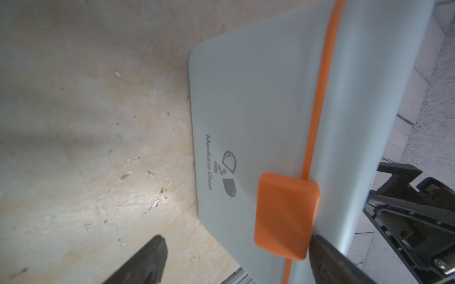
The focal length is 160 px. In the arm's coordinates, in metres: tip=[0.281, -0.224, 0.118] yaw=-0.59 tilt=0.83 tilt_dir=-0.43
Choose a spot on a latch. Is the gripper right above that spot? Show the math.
Latch: at (285, 216)
Going straight down, the gripper lands at: (157, 178)
Offset right in the image: about 0.018 m
Offset up in the image: about 0.018 m (measured in the arm's xy plane; from this camera angle, the point appears below the landing spot)
Image right, in the arm's axes = (cos(yaw), sin(yaw)) = (cos(-0.59), sin(-0.59)) = (0.831, -0.556)
Image up, in the arm's axes = (-sin(yaw), cos(yaw)) = (0.556, 0.831)
Move = offset right * image right + offset up * image up = 0.018 * (0.831, -0.556) + 0.018 * (0.556, 0.831) = (0.025, 0.005) m
Target = tip + move = (0.281, -0.224) + (0.025, 0.005) = (0.306, -0.219) m
Distance to move = sqrt(0.025^2 + 0.005^2) = 0.025 m
Lined up (within 0.02 m)? 0.025 >= 0.02, so no
